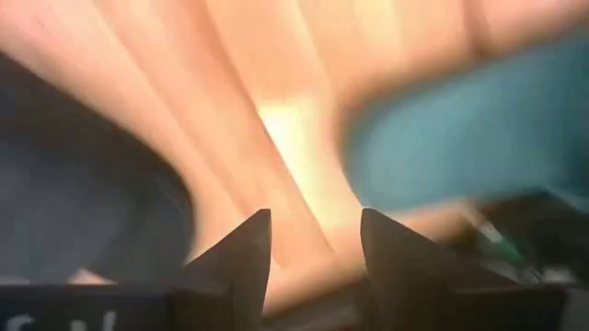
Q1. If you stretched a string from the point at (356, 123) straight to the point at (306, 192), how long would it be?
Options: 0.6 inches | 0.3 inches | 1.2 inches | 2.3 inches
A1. 2.3 inches

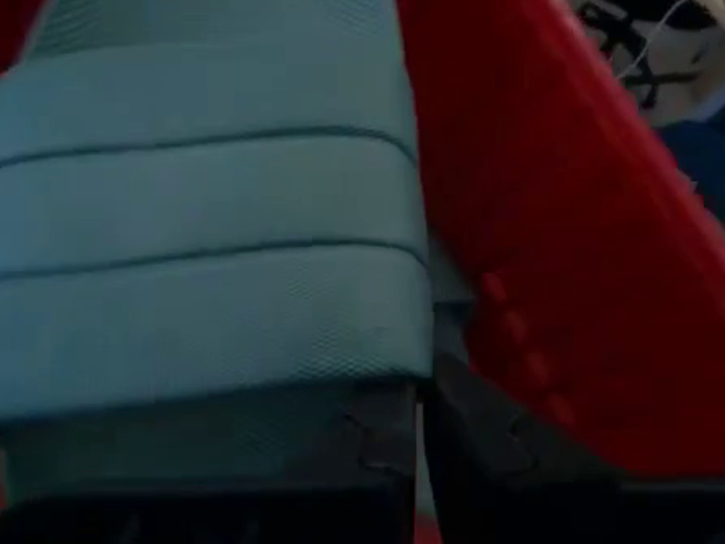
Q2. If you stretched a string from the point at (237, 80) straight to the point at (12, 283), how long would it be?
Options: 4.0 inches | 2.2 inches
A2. 2.2 inches

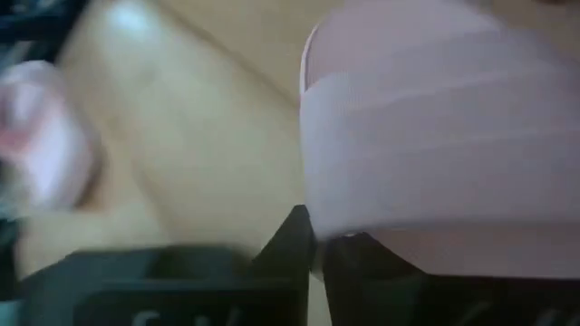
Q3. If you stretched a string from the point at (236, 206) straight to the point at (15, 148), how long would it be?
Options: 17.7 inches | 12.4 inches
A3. 12.4 inches

